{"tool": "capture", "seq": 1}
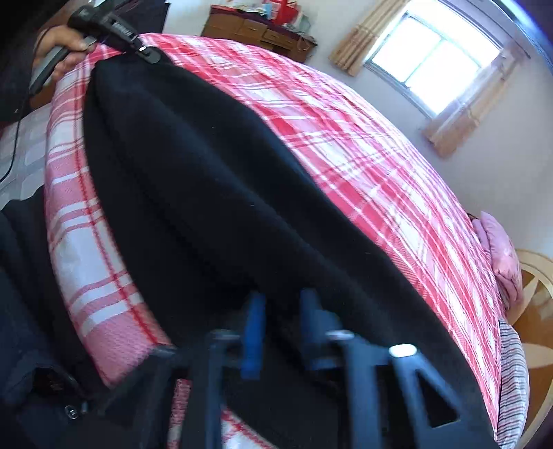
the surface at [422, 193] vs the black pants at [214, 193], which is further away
the surface at [422, 193]
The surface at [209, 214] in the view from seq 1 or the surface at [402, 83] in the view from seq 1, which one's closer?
the surface at [209, 214] in the view from seq 1
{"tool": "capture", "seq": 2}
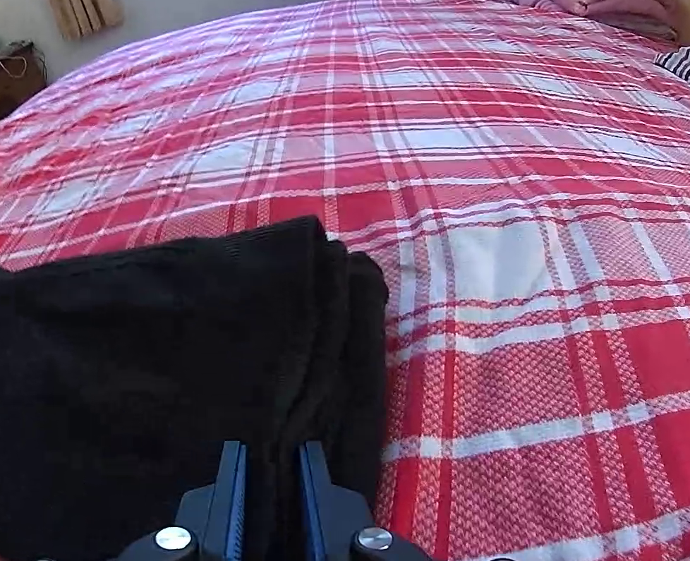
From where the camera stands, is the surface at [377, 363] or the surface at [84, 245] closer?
the surface at [377, 363]
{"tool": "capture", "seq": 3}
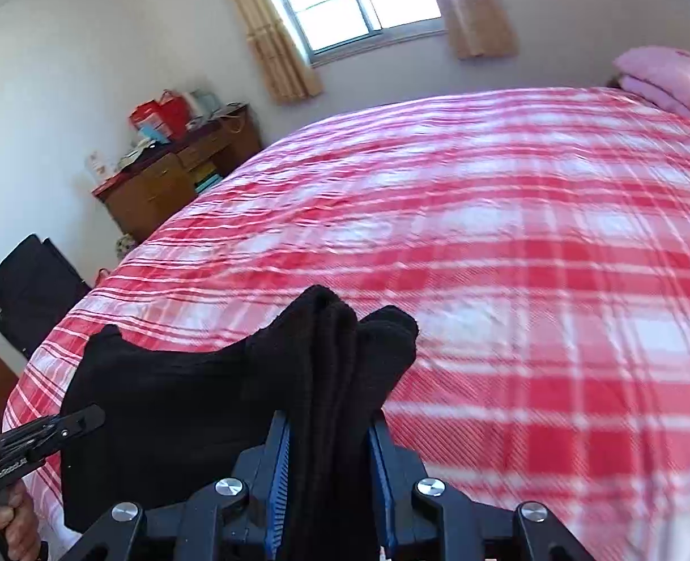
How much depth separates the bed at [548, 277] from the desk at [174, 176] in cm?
159.9 centimetres
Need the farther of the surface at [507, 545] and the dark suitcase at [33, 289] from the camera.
the dark suitcase at [33, 289]
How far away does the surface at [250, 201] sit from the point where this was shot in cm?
73.2 centimetres
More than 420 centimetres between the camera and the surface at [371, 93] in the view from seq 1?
nope
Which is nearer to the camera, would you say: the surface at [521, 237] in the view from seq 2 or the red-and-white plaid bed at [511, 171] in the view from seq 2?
the surface at [521, 237] in the view from seq 2
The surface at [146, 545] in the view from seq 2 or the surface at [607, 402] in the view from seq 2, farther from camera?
the surface at [607, 402] in the view from seq 2
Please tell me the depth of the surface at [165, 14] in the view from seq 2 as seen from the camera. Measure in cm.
189.5 centimetres
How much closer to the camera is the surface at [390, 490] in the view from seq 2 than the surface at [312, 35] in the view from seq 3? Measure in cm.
186.8 centimetres
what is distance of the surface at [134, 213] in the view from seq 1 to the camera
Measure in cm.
12.5 centimetres
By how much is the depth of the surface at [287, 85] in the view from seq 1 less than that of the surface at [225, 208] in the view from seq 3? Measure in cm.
31.1 centimetres
